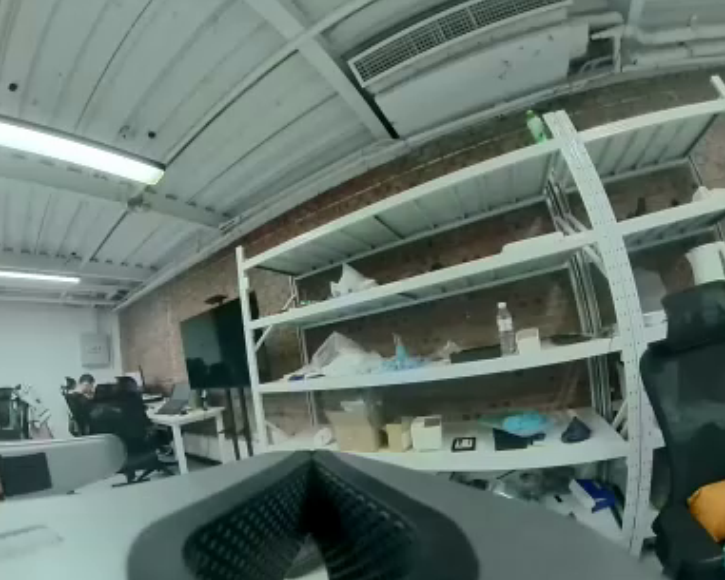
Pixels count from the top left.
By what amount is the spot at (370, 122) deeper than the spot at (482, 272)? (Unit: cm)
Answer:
65 cm
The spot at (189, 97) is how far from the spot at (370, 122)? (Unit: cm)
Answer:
118 cm
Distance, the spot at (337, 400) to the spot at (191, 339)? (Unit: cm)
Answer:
148 cm
